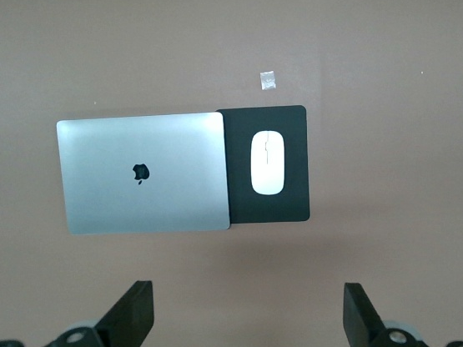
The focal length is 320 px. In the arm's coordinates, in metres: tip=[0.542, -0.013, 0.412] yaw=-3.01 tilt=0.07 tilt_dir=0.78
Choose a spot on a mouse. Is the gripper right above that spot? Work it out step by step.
Mouse: at (268, 160)
Spot straight below the gripper: (276, 172)
Gap right in the image ≈ -0.015 m
Gap up in the image ≈ 0.022 m
Image right, in the arm's axes = (cos(yaw), sin(yaw)) = (cos(-3.01), sin(-3.01)) = (-0.991, -0.131)
Image up, in the arm's axes = (-sin(yaw), cos(yaw)) = (0.131, -0.991)
Move = gap right × image right + gap up × image up = -0.015 × (-0.991, -0.131) + 0.022 × (0.131, -0.991) = (0.018, -0.020) m
New position = tip + move = (0.542, -0.013) + (0.018, -0.020) = (0.560, -0.033) m
Distance to move = √(0.018² + (-0.020)²) = 0.027 m
Lined up (within 0.02 m)? 0.027 ≥ 0.02, so no
